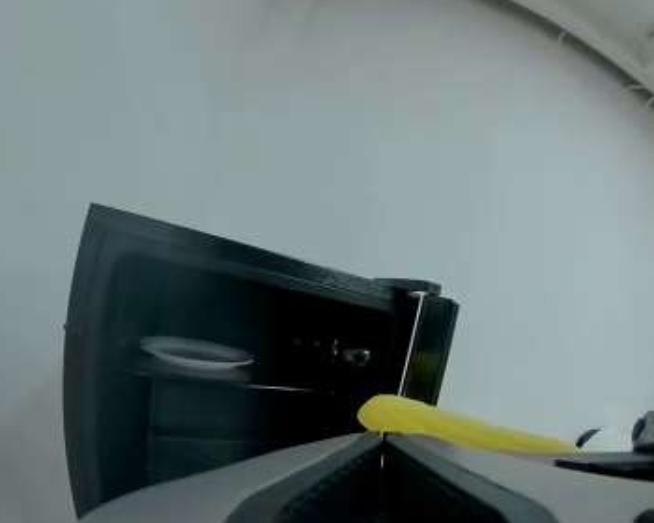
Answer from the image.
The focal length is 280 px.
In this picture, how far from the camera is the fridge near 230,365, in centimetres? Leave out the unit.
41.4
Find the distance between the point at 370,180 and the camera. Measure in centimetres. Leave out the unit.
100.0
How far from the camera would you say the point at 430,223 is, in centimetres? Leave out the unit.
97.8
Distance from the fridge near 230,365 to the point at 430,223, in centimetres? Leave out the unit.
82.6
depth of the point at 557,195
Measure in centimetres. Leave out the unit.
97.8
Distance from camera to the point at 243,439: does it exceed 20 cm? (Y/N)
Y
